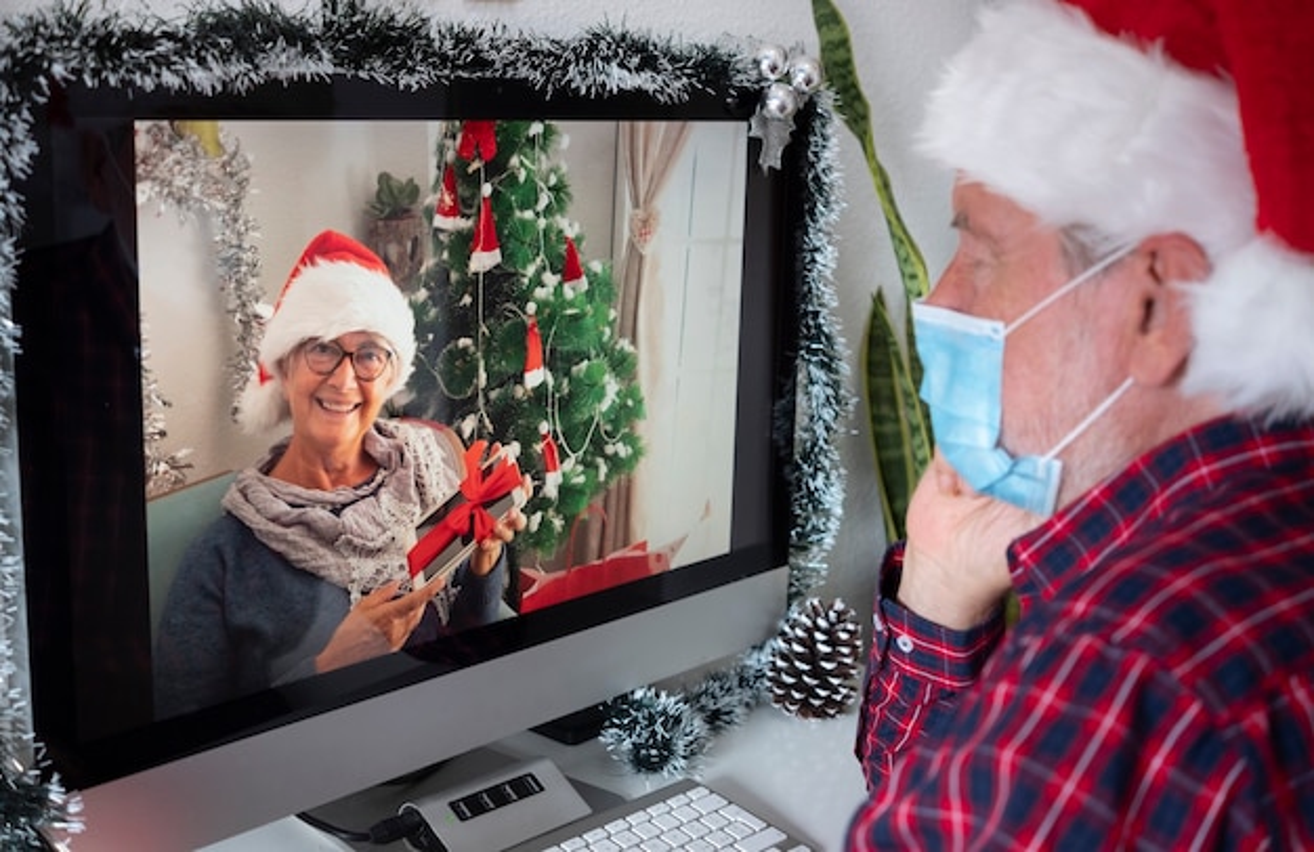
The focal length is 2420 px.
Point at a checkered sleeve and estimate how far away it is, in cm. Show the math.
Position in the image: (912, 674)
Edge pixels: (874, 785), (901, 546)
Span in pixels = √((901 - 874)² + (785 - 546)²) = 241 px
Real span ≈ 17.2 cm
Depth = focal length × real span / span in pixels = 2420 × 17.2 / 241 = 172.7 cm
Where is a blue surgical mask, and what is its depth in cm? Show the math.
Position in the image: (983, 401)
Edge pixels: (968, 315), (1014, 504)
Span in pixels = √((1014 - 968)² + (504 - 315)²) = 195 px
Real span ≈ 12.1 cm
Depth = focal length × real span / span in pixels = 2420 × 12.1 / 195 = 150.2 cm
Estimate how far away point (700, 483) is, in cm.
191.7
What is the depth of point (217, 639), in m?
1.582
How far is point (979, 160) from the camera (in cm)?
145.0
